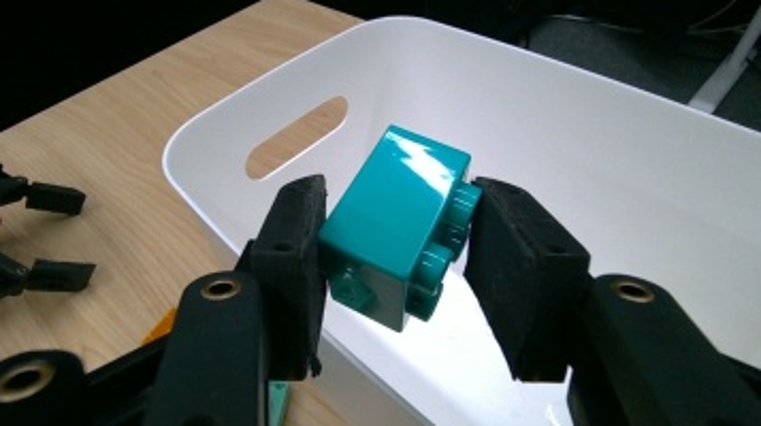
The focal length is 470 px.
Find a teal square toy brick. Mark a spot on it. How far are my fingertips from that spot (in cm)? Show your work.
Where the fingertips would meet: pixel (397, 226), depth ≈ 11.2 cm
Teal square toy brick: pixel (395, 228), depth ≈ 9.2 cm
Ahead = object depth - fingertip depth = 9.2 - 11.2 = -2.0 cm
Right of the fingertips ≈ -0.2 cm
Down from the fingertips ≈ -0.1 cm
Total distance = sqrt(ahead^2 + right^2 + down^2) = sqrt((-2.0)^2 + (-0.2)^2 + (-0.1)^2) = 2.0 cm
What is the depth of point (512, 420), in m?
0.259
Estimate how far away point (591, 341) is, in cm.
6.9
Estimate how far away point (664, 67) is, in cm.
157.8
